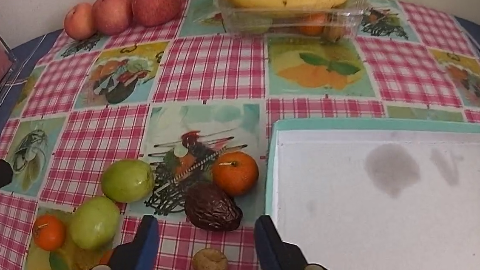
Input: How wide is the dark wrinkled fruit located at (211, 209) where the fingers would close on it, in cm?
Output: About 4.4cm
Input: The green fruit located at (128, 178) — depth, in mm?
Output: About 202mm
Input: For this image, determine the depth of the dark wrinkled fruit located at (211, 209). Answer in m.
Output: About 0.179m
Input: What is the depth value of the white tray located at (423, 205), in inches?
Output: About 6.3in
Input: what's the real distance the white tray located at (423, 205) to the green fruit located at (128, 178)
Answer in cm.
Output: About 25.0cm
